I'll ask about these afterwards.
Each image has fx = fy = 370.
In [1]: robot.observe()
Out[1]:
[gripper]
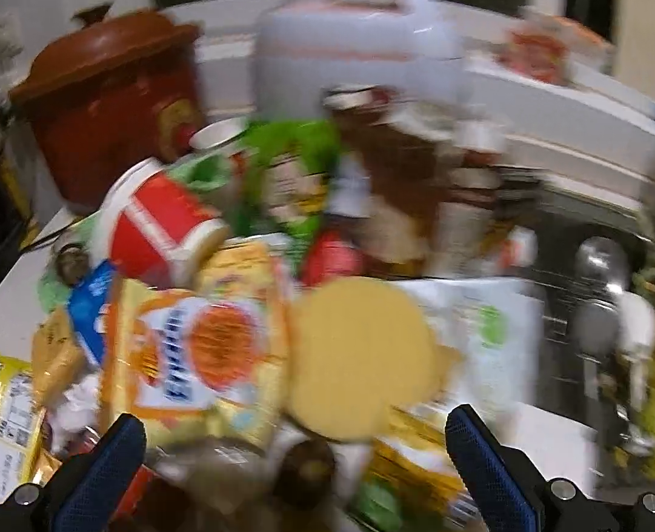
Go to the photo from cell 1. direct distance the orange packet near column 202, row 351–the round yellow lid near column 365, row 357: 8.3 centimetres.
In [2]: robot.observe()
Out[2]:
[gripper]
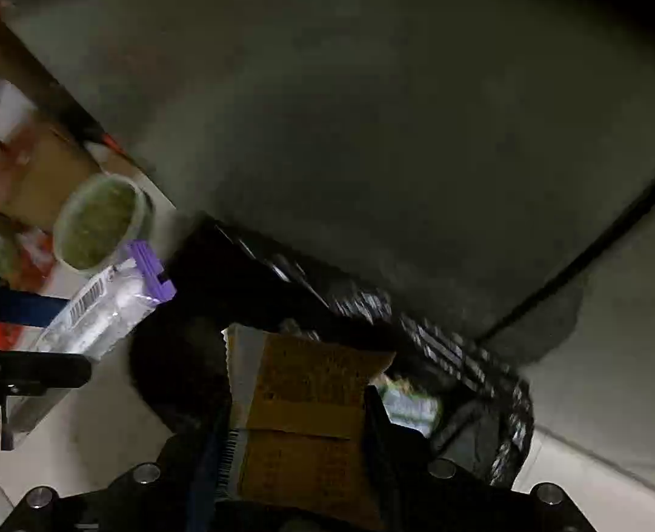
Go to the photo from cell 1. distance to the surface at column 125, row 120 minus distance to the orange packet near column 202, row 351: 13.9 centimetres.
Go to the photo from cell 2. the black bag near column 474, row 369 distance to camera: 30.1 centimetres.
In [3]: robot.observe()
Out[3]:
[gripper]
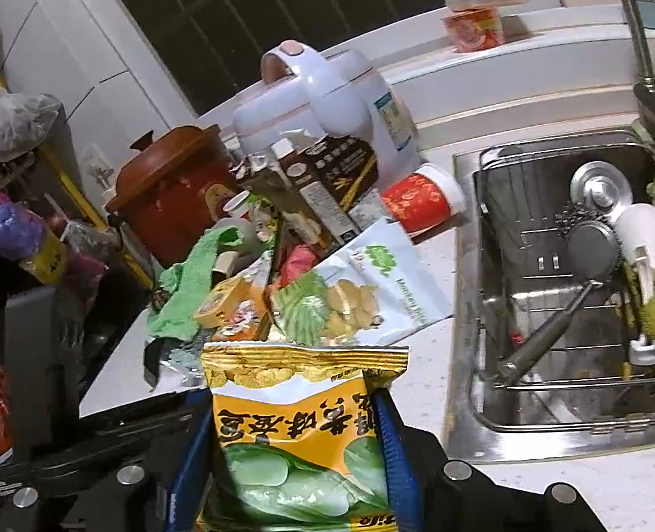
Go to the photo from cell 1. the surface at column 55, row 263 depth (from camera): 24.6 centimetres.
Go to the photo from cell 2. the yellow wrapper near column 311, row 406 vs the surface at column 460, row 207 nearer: The yellow wrapper near column 311, row 406.
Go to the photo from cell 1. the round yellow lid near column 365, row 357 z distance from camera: 18.9 centimetres.
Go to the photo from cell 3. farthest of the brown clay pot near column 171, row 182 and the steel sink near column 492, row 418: The brown clay pot.
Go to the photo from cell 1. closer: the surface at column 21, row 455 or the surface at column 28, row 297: The surface at column 21, row 455.
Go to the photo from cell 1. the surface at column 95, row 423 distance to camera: 15.4 centimetres.
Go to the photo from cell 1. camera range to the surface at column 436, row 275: 21.0 centimetres.
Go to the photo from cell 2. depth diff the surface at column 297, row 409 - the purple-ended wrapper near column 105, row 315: -4.3 centimetres.
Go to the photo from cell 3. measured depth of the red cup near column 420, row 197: 35.5 centimetres.
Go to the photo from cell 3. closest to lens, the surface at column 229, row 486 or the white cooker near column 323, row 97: The surface at column 229, row 486.
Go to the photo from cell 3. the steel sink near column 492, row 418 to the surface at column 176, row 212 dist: 48.7 centimetres.
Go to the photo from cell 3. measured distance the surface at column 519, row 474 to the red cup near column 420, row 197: 26.4 centimetres.
